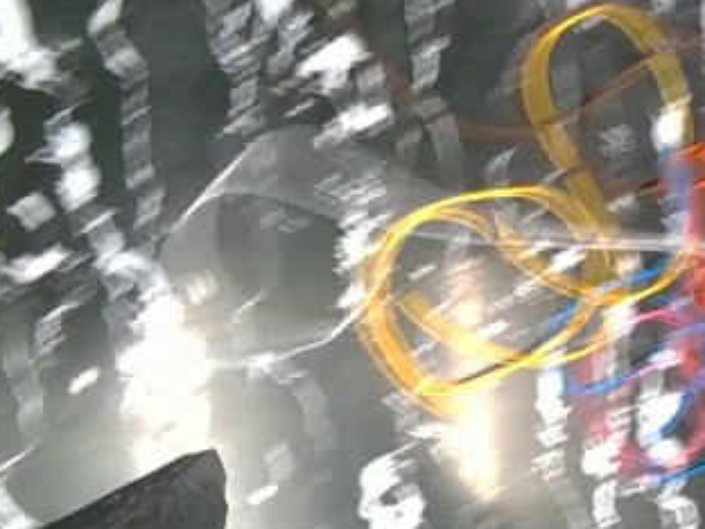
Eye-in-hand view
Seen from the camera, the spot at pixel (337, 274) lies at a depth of 40.6 cm.
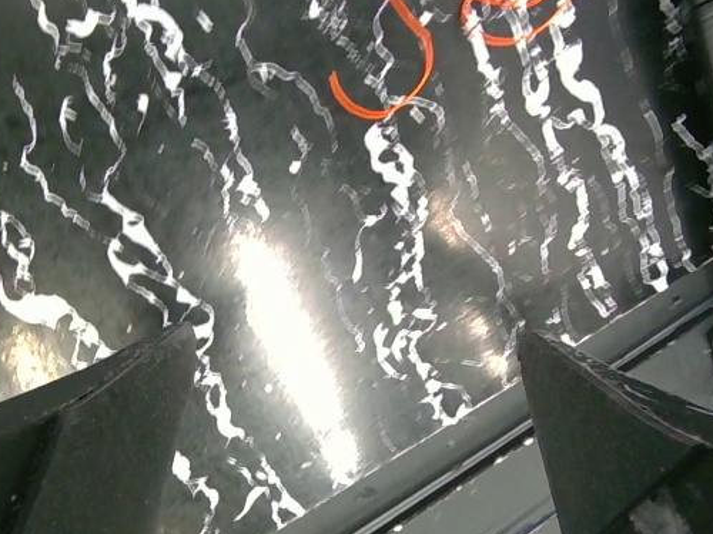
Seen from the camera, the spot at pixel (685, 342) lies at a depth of 45.1 cm.
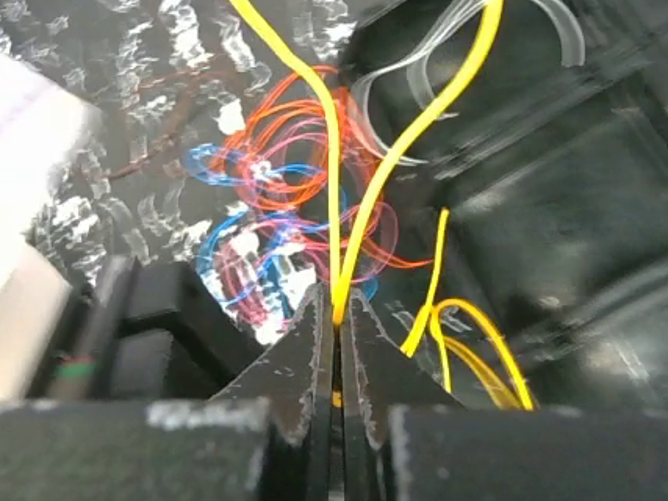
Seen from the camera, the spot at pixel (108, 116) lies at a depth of 57.9 cm.
